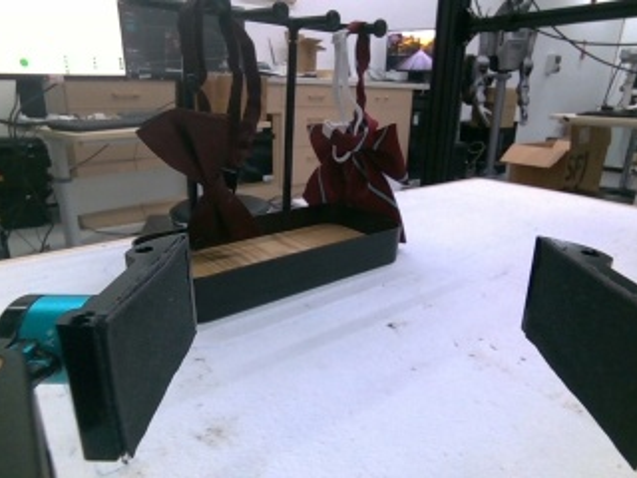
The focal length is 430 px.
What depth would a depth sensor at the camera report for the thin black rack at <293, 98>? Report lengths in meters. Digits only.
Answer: 0.37
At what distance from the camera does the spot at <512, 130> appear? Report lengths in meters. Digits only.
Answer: 3.85
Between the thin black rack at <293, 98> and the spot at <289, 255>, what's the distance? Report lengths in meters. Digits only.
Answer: 0.15
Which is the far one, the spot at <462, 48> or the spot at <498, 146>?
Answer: spot at <498, 146>
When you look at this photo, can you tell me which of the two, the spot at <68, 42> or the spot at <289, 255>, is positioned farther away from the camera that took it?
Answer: spot at <68, 42>
